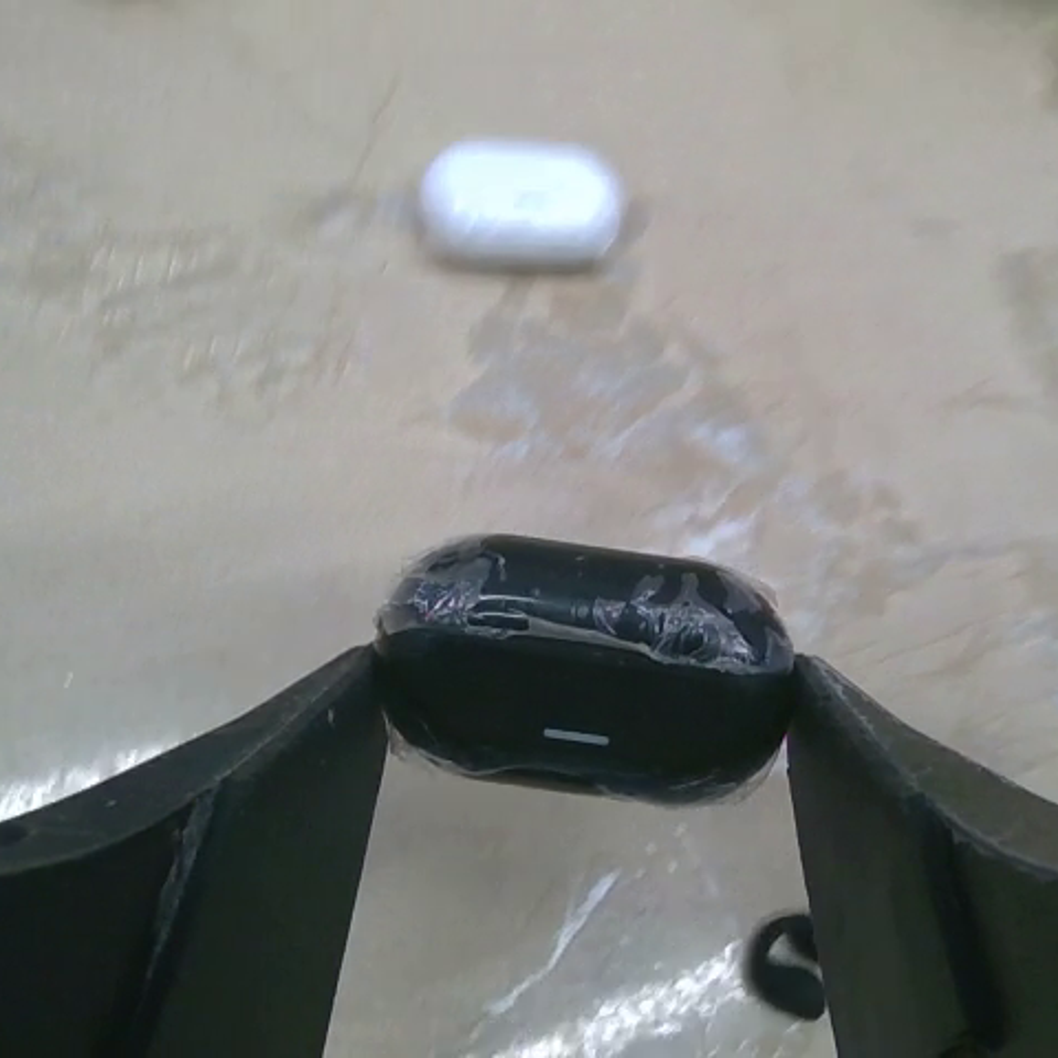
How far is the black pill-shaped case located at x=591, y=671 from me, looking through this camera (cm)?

12.7cm

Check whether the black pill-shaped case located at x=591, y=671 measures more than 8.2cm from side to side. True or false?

false

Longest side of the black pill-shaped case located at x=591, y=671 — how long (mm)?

63mm

